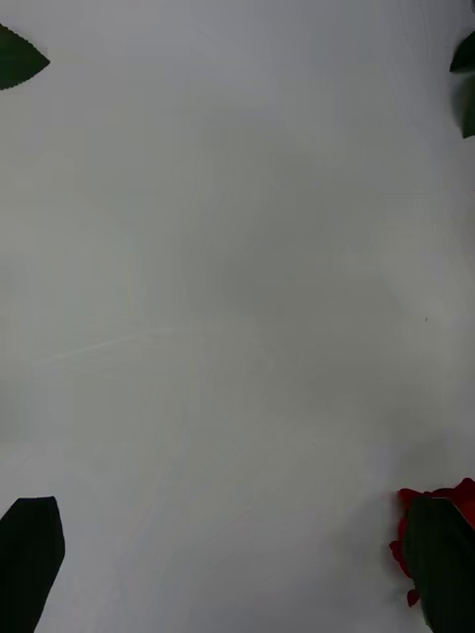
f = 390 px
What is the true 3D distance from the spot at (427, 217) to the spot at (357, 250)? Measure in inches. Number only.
2.7
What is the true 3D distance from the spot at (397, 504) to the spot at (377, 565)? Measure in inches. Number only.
1.7
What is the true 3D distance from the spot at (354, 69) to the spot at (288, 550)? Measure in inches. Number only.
14.6
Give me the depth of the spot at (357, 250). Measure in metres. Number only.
0.294
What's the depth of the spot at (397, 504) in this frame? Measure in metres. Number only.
0.271
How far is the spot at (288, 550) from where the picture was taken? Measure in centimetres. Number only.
25.5
